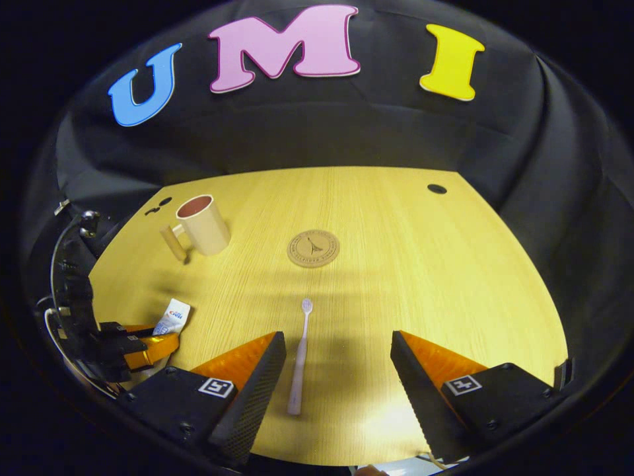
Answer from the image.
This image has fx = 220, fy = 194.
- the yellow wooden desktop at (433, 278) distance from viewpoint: 29cm
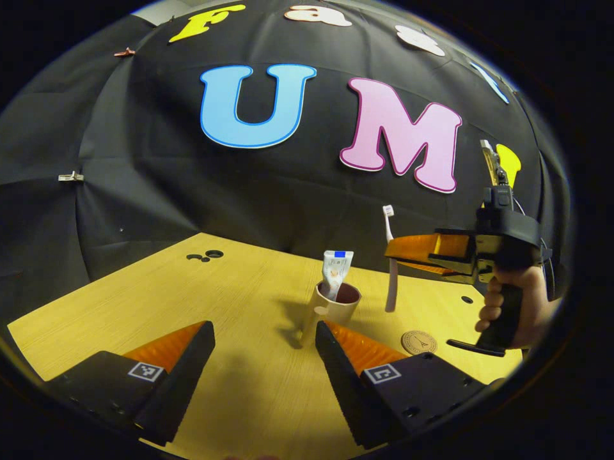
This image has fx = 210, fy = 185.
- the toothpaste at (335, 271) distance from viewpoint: 30cm
